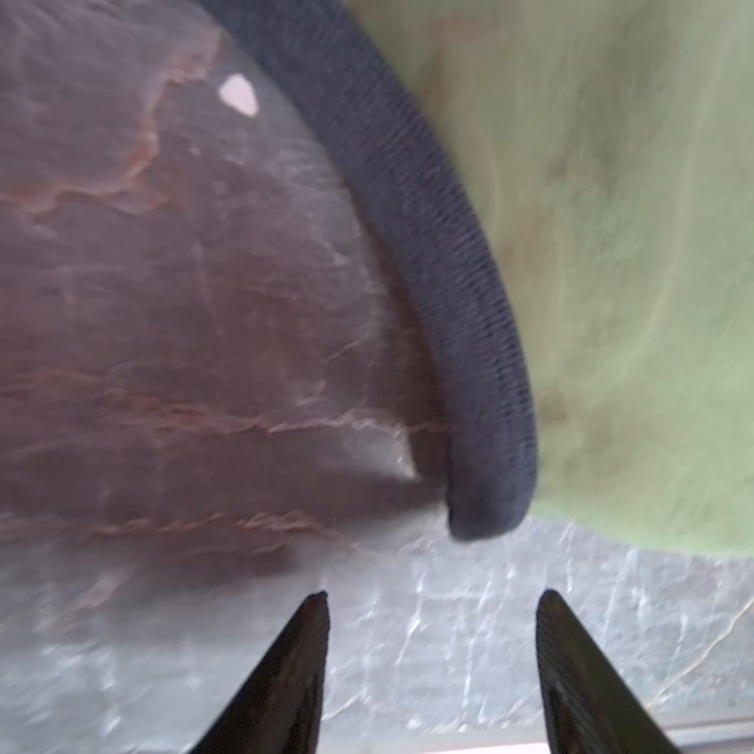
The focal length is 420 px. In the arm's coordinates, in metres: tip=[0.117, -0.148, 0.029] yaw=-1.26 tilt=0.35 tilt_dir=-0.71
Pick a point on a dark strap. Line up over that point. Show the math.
Dark strap: at (305, 40)
Where the gripper would land: (402, 547)
Offset right in the picture ≈ -0.017 m
Offset up in the picture ≈ 0.108 m
Picture right, in the arm's axes = (cos(yaw), sin(yaw)) = (cos(-1.26), sin(-1.26)) = (0.306, -0.952)
Picture up, in the arm's axes = (-sin(yaw), cos(yaw)) = (0.952, 0.306)
Move = offset right × picture right + offset up × picture up = -0.017 × (0.306, -0.952) + 0.108 × (0.952, 0.306) = (0.098, 0.049) m
Target = tip + move = (0.117, -0.148) + (0.098, 0.049) = (0.215, -0.099) m
Distance to move = √(0.098² + 0.049²) = 0.110 m
Lined up already (within 0.02 m)? 0.110 ≥ 0.02, so no
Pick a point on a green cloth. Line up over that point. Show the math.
Green cloth: at (753, 181)
Where the gripper would land: (402, 547)
Offset right in the picture ≈ 0.098 m
Offset up in the picture ≈ 0.089 m
Picture right, in the arm's axes = (cos(yaw), sin(yaw)) = (cos(-1.26), sin(-1.26)) = (0.306, -0.952)
Picture up, in the arm's axes = (-sin(yaw), cos(yaw)) = (0.952, 0.306)
Move = offset right × picture right + offset up × picture up = 0.098 × (0.306, -0.952) + 0.089 × (0.952, 0.306) = (0.115, -0.066) m
Target = tip + move = (0.117, -0.148) + (0.115, -0.066) = (0.232, -0.214) m
Distance to move = √(0.115² + (-0.066)²) = 0.133 m
Lined up already (within 0.02 m)? 0.133 ≥ 0.02, so no
